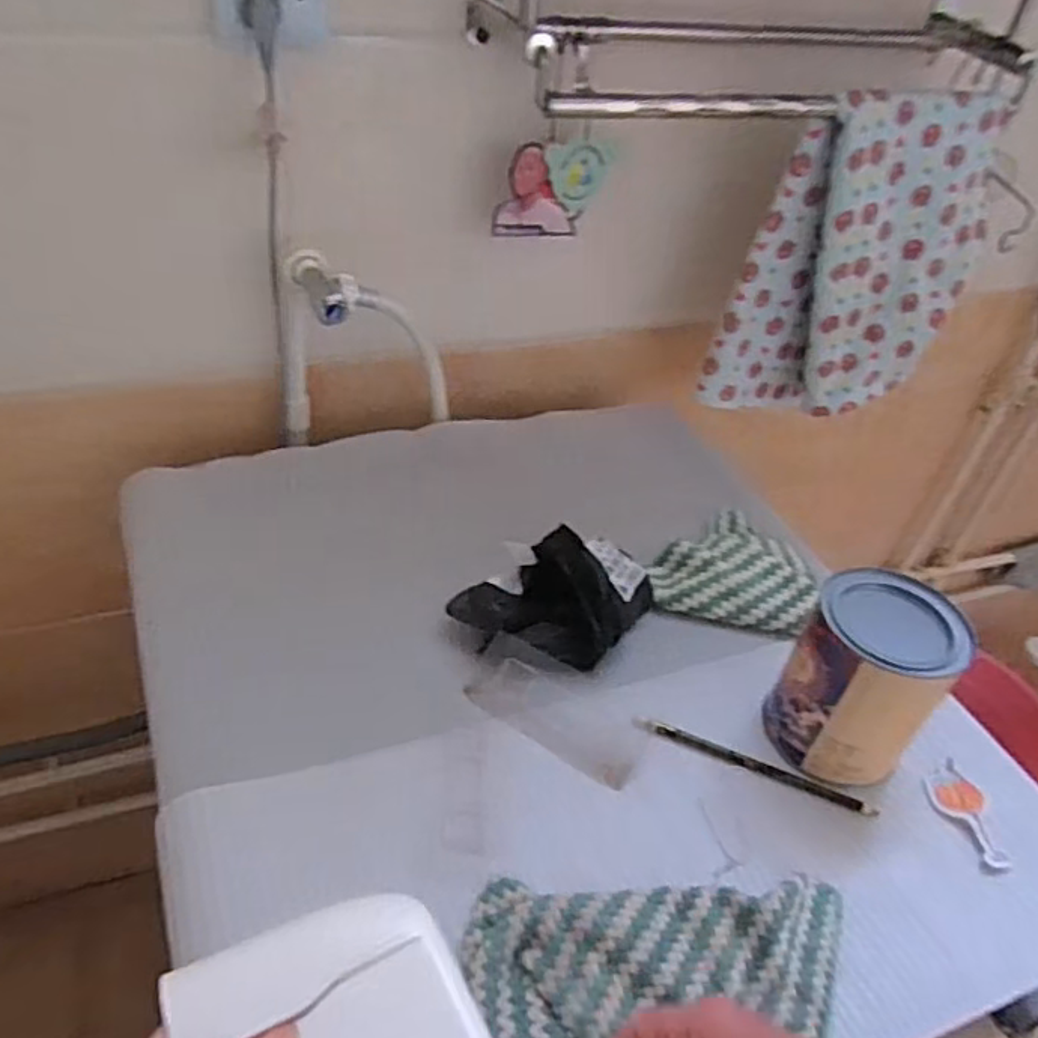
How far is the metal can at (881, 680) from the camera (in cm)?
58.8
